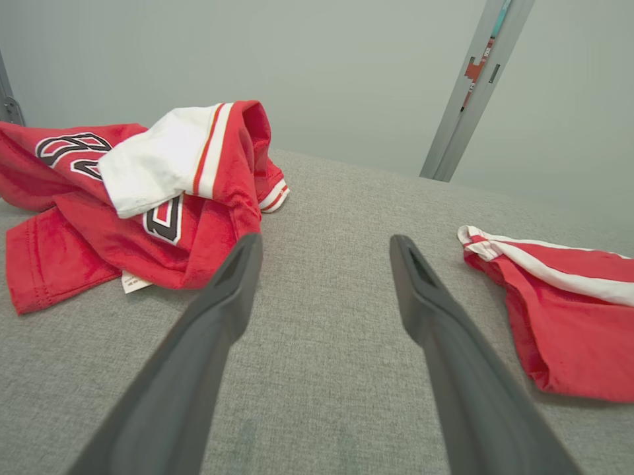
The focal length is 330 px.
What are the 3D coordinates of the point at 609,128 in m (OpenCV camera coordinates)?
(0.607, -0.226, 0.644)

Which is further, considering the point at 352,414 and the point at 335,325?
the point at 335,325

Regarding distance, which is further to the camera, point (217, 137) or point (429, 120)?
point (429, 120)

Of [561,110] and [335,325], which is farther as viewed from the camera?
[561,110]

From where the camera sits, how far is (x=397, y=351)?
0.202 meters

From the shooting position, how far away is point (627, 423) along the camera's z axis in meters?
0.189

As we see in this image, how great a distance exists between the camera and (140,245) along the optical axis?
19.7cm

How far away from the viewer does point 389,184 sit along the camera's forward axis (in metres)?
0.389

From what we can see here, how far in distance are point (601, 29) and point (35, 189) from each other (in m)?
0.861

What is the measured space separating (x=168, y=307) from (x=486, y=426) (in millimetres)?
188

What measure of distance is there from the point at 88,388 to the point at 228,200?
121 mm

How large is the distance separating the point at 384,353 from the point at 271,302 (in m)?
0.077

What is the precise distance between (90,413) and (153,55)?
70.3 centimetres

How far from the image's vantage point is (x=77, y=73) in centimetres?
66.6

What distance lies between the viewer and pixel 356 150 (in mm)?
719

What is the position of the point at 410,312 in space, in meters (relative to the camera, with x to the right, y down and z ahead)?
(0.024, 0.019, 0.083)

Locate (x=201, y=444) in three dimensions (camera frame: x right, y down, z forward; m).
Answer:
(-0.023, 0.041, 0.064)

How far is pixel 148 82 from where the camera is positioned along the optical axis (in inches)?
26.30

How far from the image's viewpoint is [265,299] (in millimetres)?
215

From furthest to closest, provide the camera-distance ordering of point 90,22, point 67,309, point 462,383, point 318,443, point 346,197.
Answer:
point 90,22
point 346,197
point 67,309
point 318,443
point 462,383

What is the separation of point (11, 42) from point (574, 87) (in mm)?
1162

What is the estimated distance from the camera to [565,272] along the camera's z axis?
26.5cm

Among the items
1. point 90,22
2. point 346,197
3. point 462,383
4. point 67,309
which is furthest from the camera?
point 90,22
